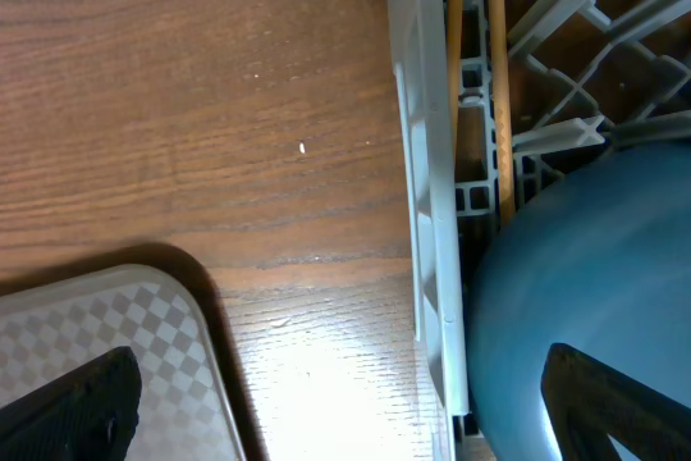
[request] Follow the gripper's pointing line: does it get within 0.05 m of the dark-blue bowl at pixel (617, 256)? Yes or no?
[reply] No.
[request] Compared with the jaws, is the brown serving tray at pixel (53, 333) on the left or the right?
[reply] Left.
[request] Along the approach axis only, how far from the fingertips to the brown serving tray at pixel (53, 333)? Roughly is fine.
[reply] ~0.16 m.
